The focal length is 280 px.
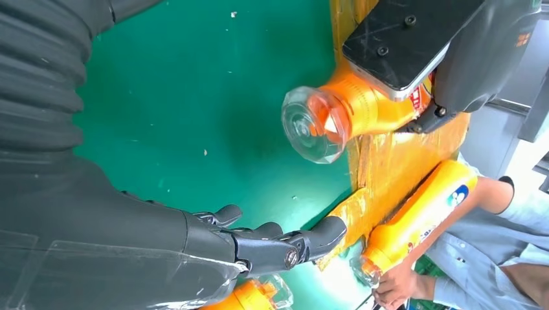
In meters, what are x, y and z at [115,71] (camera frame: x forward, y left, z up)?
(0.179, 0.102, 0.057)

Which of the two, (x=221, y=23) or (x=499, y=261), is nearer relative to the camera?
(x=221, y=23)

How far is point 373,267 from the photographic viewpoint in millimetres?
477

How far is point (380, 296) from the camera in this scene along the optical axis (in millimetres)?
600

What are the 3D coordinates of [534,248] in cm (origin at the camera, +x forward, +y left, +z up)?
(53.2, -50.2, -17.4)

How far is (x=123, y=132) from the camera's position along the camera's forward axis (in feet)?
0.651

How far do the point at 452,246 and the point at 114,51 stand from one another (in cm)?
77.5

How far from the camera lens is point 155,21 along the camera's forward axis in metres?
0.179

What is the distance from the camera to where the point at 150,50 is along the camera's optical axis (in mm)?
185

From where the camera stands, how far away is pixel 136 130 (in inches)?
7.98

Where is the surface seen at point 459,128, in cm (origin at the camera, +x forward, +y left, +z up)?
(53.3, -36.0, 5.9)

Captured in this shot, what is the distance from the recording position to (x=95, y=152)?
0.633 ft

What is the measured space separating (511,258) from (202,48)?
70.4 centimetres

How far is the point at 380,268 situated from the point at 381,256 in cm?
2.0

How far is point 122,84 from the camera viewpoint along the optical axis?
0.184 metres

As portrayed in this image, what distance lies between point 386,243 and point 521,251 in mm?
315

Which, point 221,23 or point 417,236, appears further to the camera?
point 417,236

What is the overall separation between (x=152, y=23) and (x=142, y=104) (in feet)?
0.178

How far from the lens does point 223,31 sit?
207mm

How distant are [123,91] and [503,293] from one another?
2.517 feet

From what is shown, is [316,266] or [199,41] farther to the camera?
[316,266]
